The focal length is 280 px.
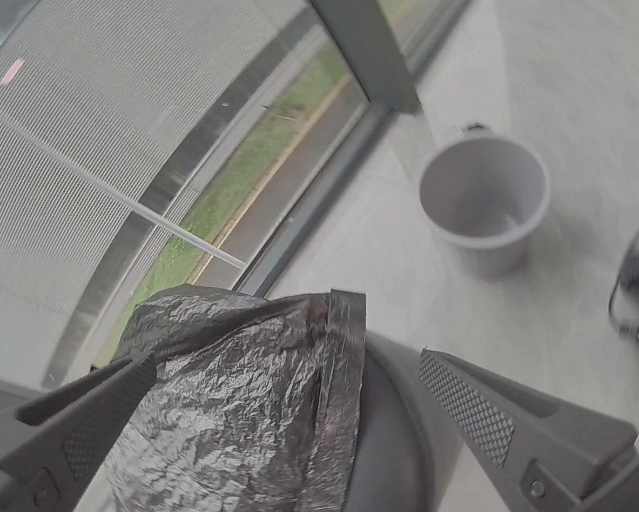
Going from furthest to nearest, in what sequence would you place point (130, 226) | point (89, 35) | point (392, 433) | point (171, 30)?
point (130, 226), point (171, 30), point (89, 35), point (392, 433)

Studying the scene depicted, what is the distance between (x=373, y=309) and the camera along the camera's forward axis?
2.290 feet

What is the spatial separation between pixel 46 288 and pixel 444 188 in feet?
3.089

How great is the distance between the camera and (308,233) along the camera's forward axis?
88.0 centimetres

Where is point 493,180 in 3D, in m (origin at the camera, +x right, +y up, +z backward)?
(0.366, 0.144, -0.526)

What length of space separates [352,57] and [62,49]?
2.558 ft

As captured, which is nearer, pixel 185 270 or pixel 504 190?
pixel 504 190

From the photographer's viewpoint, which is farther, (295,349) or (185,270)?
(185,270)

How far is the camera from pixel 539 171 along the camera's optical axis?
388 mm

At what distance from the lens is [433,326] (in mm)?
611

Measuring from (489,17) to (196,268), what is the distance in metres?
1.506

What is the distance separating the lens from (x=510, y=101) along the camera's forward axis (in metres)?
0.691

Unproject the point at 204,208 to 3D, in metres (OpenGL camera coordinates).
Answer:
(-0.306, 0.123, -0.705)

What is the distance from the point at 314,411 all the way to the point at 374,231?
0.641m

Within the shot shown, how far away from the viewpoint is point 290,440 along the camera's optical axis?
177mm

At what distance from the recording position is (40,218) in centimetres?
43.1

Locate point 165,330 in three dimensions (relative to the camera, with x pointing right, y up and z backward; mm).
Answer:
(-127, -66, -214)

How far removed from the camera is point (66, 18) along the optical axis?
0.288 m

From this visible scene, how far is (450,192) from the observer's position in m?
0.553

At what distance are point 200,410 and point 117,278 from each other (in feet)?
1.984

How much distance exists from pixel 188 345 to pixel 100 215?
0.533 m

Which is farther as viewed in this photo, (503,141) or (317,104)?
(317,104)

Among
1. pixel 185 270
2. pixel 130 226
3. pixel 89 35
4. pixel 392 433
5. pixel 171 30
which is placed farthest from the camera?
pixel 185 270
